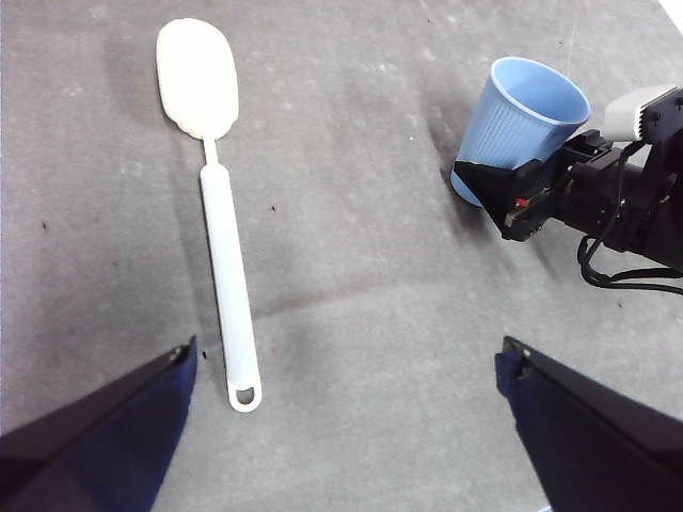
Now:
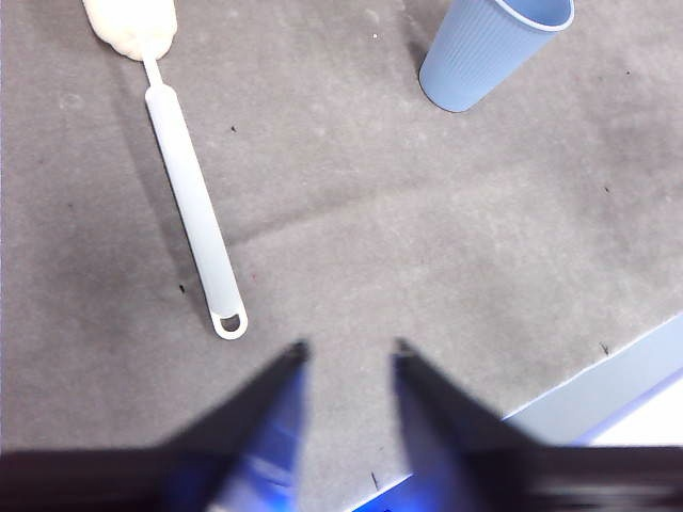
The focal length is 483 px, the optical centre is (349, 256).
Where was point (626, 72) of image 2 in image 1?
hidden
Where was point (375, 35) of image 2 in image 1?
[411, 138]
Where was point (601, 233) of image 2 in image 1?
[612, 347]
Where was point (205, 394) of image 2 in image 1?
[210, 465]
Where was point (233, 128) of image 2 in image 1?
[273, 208]
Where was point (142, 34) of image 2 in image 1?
[206, 118]
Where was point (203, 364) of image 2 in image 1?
[213, 434]
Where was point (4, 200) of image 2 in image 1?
[56, 251]
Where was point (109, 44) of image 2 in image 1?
[174, 122]
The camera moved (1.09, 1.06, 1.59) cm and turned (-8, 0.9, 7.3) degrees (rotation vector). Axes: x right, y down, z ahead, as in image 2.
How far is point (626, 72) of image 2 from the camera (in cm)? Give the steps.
Match in image 1: hidden, so can't triangulate
Depth ≈ 54.8 cm
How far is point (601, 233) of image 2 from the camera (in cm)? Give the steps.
Match in image 1: (612, 347)
Lens distortion: small
With the camera's turn undone = (612, 347) rotated by (8, -0.9, -7.3) degrees = (604, 245)
Shift in y = 245 - 233 = 12 px
Pixels from centre = 245 - 256 = -11 px
Depth = (focal length · move down - pixels from centre · move ahead) / shift = (483 · 1.06 - (-11) · 1.59) / 12 = (511.98 - (-17.49)) / 12 = 529.47 / 12 = 44.1 cm
